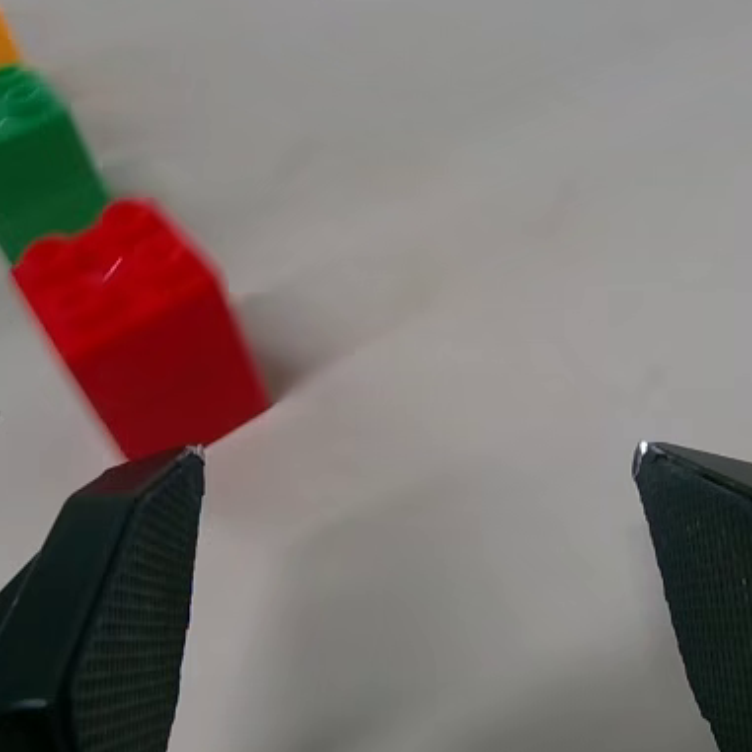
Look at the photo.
Any idea how wide the red cube at pixel (129,302) is, in cm?
Answer: about 2.9 cm
What would a ruler say the red cube at pixel (129,302) is, lengthwise, in cm?
Answer: about 4.5 cm
